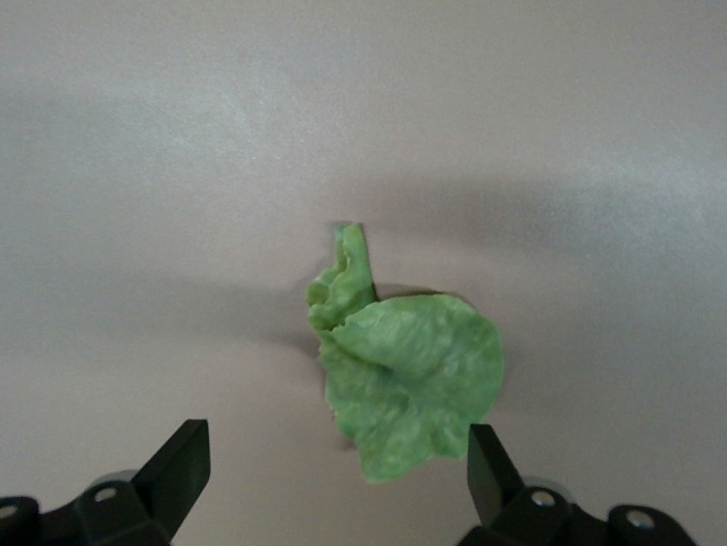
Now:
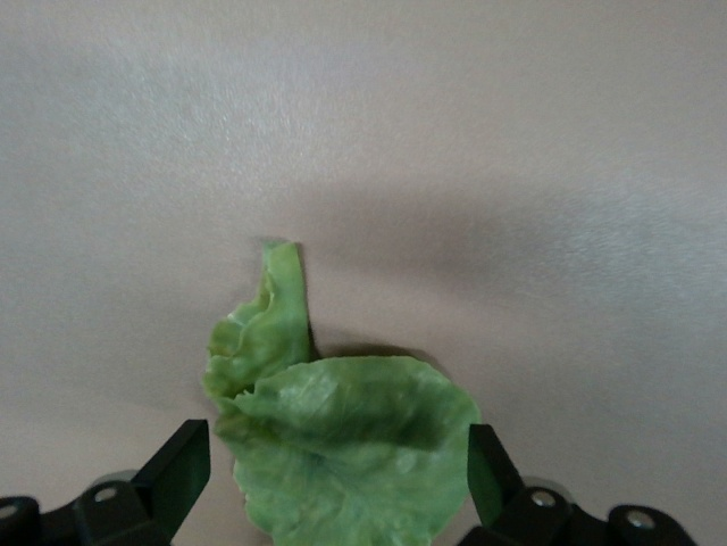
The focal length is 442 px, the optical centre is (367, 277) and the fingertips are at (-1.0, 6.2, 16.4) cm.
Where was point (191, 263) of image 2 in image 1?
[285, 245]
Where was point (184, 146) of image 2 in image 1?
[275, 163]
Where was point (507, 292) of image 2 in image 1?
[511, 244]
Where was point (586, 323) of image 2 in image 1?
[571, 260]
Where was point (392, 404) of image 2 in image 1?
[438, 328]
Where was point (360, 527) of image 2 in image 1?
[421, 421]
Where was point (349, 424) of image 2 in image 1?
[409, 344]
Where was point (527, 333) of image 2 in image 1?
[529, 272]
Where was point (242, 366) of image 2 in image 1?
[332, 310]
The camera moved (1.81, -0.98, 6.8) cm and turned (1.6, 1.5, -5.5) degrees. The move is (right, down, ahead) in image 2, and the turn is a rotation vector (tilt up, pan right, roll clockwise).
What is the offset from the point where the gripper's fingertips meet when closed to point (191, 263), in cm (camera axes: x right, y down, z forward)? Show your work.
Same point in image 1: (285, 245)
Lens distortion: small
With the camera's turn undone = (285, 245) rotated by (-1.6, -1.5, 5.5) degrees = (276, 249)
Shift in x = 276 − 191 = 85 px
Pixels from centre = 276 − 367 = -91 px
Depth = (focal length × move right − pixels from centre × move ahead) / shift = (442 × 1.81 − (-91) × 6.8) / 85 = (800.02 − (-618.8)) / 85 = 1418.82 / 85 = 16.7 cm
Right of the camera = (x − centre x) × depth / focal length = (191 − 367) × 16.7 / 442 = -6.6 cm
Down from the camera = (y − centre y) × depth / focal length = (263 − 277) × 16.7 / 442 = -0.5 cm
Offset = (right, down, depth) − fingertips = (-6.6, -0.5, 16.7) − (-1.0, 6.2, 16.4) = (-5.6, -6.7, 0.3) cm
Between the fingers? no
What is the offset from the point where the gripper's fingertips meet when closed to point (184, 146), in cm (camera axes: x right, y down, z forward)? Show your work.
Same point in image 1: (275, 163)
Lens distortion: small
With the camera's turn undone = (275, 163) rotated by (-1.6, -1.5, 5.5) degrees = (274, 167)
Shift in x = 274 − 184 = 90 px
Pixels from centre = 274 − 367 = -93 px
Depth = (focal length × move right − pixels from centre × move ahead) / shift = (442 × 1.81 − (-93) × 6.8) / 90 = (800.02 − (-632.4)) / 90 = 1432.42 / 90 = 15.9 cm
Right of the camera = (x − centre x) × depth / focal length = (184 − 367) × 15.9 / 442 = -6.6 cm
Down from the camera = (y − centre y) × depth / focal length = (146 − 277) × 15.9 / 442 = -4.7 cm
Offset = (right, down, depth) − fingertips = (-6.6, -4.7, 15.9) − (-1.0, 6.2, 16.4) = (-5.6, -10.9, -0.5) cm
Between the fingers? no
